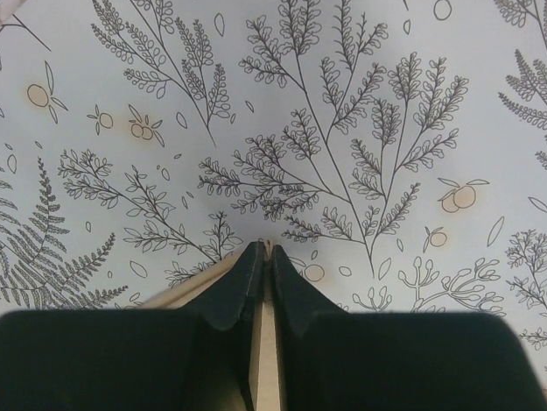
the spot at pixel [202, 250] z distance from camera: 0.154 m.
the spot at pixel [317, 206] camera range: 0.142 m.
measured depth of the spot at pixel [486, 102]: 0.123 m.
estimated depth of the spot at pixel [333, 170]: 0.136 m.
depth reading for the spot at pixel [209, 61]: 0.123 m.
distance from camera to the spot at pixel [291, 60]: 0.122 m.
